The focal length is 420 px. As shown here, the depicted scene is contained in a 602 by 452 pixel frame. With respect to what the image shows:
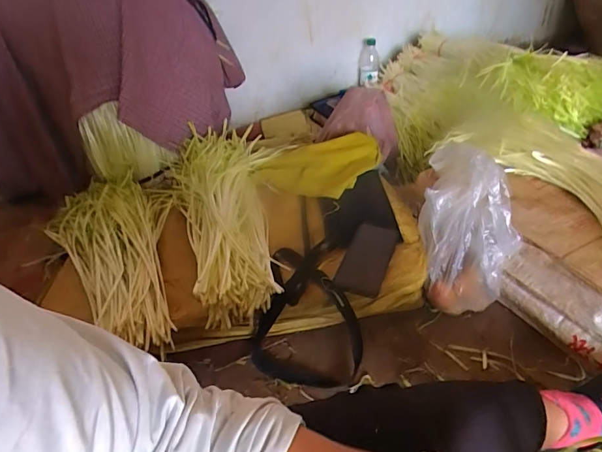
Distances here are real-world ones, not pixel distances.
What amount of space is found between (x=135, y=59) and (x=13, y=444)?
1.005 meters

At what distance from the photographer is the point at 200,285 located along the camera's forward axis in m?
0.608

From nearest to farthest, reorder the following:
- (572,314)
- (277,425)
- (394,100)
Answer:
(277,425)
(572,314)
(394,100)

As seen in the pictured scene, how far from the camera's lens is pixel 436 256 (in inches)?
28.01

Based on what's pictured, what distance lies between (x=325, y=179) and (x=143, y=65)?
0.539 m

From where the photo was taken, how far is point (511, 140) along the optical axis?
31.78 inches

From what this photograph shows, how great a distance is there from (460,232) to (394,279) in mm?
134

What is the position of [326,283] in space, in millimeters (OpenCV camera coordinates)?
(43, 94, 694)

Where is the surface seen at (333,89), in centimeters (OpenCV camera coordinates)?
(12.2, -50.2, 154.9)

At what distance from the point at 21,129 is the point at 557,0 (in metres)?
1.861

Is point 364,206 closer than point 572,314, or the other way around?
point 572,314

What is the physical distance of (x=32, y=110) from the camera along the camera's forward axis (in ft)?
3.220

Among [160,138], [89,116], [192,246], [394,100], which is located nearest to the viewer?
[192,246]

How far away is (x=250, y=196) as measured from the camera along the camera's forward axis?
0.828m

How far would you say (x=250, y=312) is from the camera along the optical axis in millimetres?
649

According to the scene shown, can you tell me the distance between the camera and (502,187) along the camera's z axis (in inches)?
24.03

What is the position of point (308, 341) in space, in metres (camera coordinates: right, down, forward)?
(0.014, 0.207, 0.753)

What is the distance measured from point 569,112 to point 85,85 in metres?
1.131

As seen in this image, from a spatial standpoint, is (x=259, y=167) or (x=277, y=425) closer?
(x=277, y=425)

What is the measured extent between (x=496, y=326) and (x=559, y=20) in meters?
1.572

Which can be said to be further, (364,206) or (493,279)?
(364,206)

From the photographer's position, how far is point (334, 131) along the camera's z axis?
99.0cm

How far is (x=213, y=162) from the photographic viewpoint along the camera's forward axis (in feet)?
2.819
